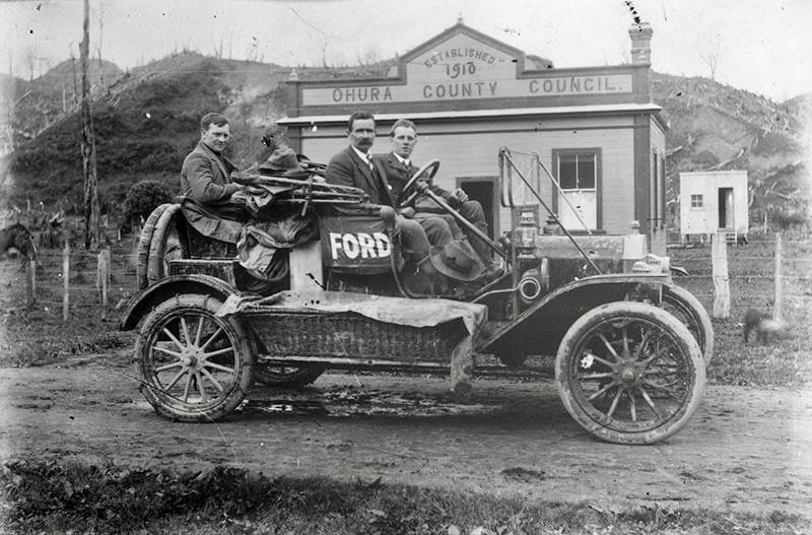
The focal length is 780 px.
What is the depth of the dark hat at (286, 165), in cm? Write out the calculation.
Edge pixels: (258, 168), (308, 174)
Real size ≈ 36.0 cm
Apparent size = √((308 − 258)² + (174 − 168)²) = 50 px
Depth = focal length × real size ÷ apparent size = 780 × 36.0 ÷ 50 = 561.6 cm
